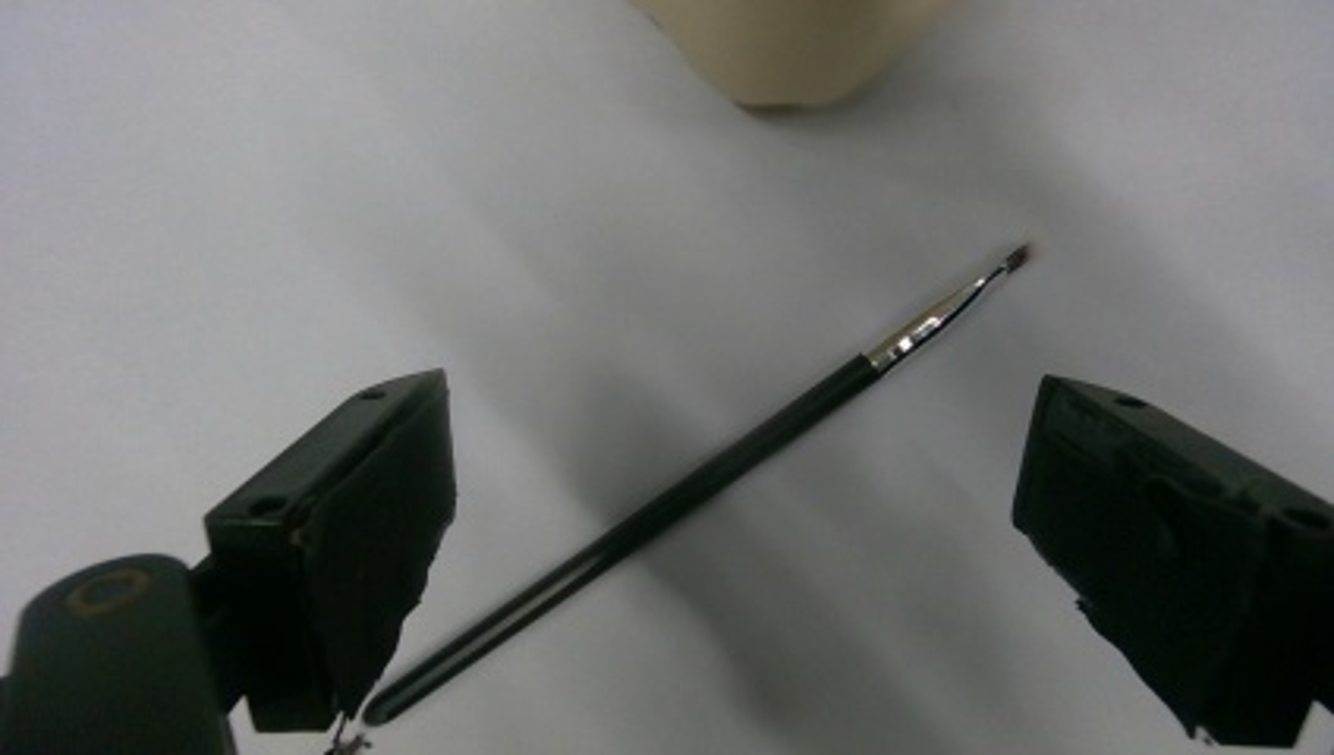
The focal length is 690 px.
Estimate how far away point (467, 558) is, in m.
0.129
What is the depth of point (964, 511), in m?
0.126
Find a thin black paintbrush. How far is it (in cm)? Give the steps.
Location: (869, 369)
Opposite edges: (365, 720), (1027, 256)
Size in pixels = sqrt((1027 - 365)^2 + (720 - 256)^2) = 808 px
Actual size ≈ 15.1 cm
Depth = focal length * actual size / size in pixels = 690 * 15.1 / 808 = 12.9 cm
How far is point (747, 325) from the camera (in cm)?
12.6
